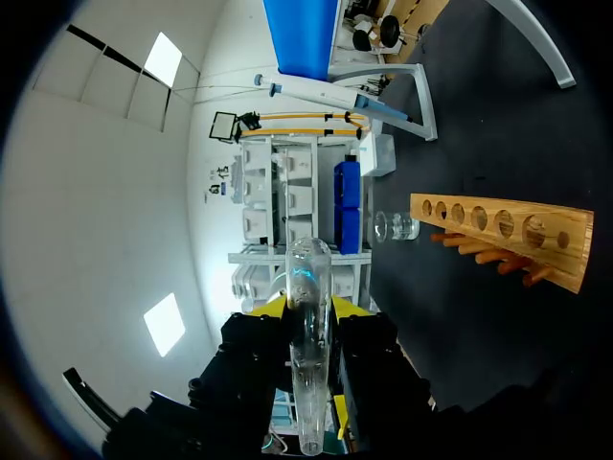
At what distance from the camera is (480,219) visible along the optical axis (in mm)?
128

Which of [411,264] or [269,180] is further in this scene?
[269,180]

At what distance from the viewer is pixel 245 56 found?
2072 millimetres

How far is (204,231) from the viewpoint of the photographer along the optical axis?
2.412m

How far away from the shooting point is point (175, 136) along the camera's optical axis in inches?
76.62

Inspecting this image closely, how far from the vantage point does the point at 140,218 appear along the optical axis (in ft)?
4.872

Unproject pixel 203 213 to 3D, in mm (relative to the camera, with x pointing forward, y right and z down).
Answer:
(2380, -1398, -139)

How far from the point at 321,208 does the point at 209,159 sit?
1573mm

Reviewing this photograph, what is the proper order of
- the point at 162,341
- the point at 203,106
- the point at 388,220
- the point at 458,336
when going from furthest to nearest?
1. the point at 203,106
2. the point at 162,341
3. the point at 388,220
4. the point at 458,336

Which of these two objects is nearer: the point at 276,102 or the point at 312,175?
the point at 312,175

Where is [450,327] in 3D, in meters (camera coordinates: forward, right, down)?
(0.242, 0.232, 0.171)

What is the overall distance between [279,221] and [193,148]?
1570mm

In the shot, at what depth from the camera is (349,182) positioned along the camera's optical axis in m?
1.719

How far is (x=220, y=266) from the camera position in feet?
8.136

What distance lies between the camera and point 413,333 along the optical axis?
0.366 m

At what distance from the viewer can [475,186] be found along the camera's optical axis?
0.676 feet

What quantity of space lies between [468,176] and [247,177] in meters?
1.840

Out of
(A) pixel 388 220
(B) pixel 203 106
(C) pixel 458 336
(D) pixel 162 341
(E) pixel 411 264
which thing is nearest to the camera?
(C) pixel 458 336

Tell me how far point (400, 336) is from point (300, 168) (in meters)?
1.553

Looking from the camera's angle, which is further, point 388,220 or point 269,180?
point 269,180

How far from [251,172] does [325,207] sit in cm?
95.8

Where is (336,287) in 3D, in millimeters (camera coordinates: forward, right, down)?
(1937, 259, 639)

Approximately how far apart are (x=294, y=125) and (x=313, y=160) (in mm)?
794
